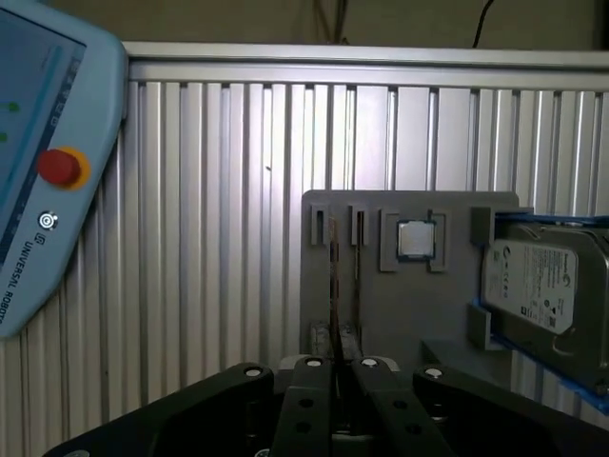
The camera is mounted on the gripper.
Give an estimate of the distance between pixel x=253, y=71 and pixel x=488, y=257.
(A) 54cm
(B) 28cm
-> B
How far apart, point to point, are pixel x=363, y=19 and pixel x=249, y=293?
(A) 23cm
(B) 35cm
-> B
Estimate depth: pixel x=253, y=71.
(A) 104cm
(B) 60cm
(C) 179cm
(D) 35cm
-> D
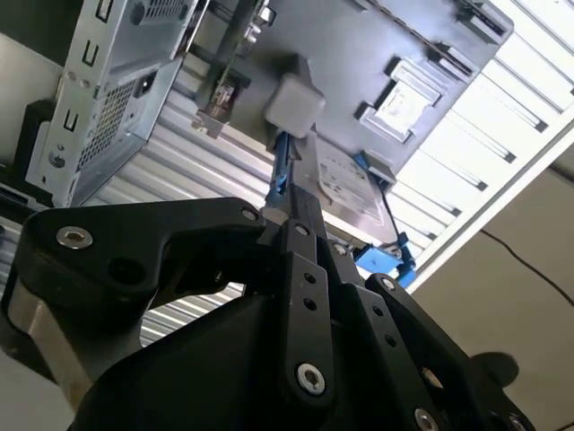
Give an estimate of the distance between pixel x=168, y=130 and pixel x=42, y=220.
(A) 31cm
(B) 22cm
(C) 15cm
-> A
How far apart, point to point, are pixel x=252, y=116 and pixel x=169, y=59?
(A) 6cm
(B) 10cm
(C) 3cm
(D) 16cm
-> B
Estimate depth: pixel x=42, y=220.
(A) 2cm
(B) 3cm
(C) 7cm
(D) 1cm
-> C
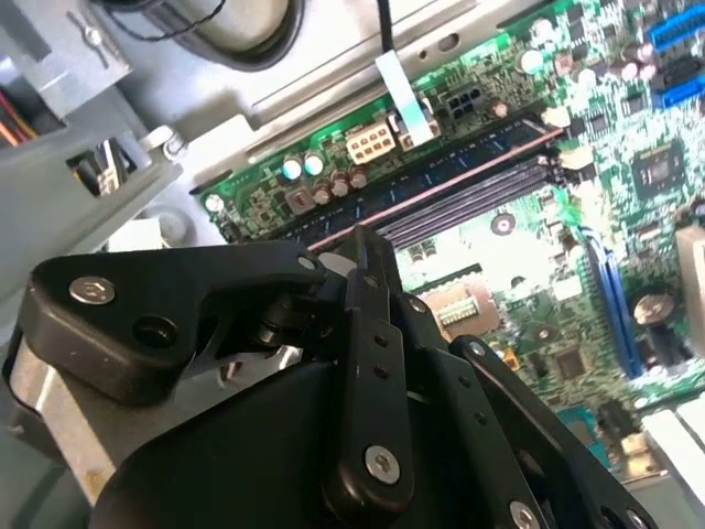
Give an estimate of the distance between pixel x=180, y=196 and pixel x=381, y=441.
(A) 18cm
(B) 6cm
(C) 32cm
(D) 10cm
-> A
How far apart, point to point, are pixel x=489, y=506 and pixel x=646, y=78?
(A) 19cm
(B) 13cm
(C) 28cm
(D) 9cm
-> A
Estimate depth: pixel x=489, y=506.
(A) 27cm
(B) 6cm
(C) 13cm
-> B
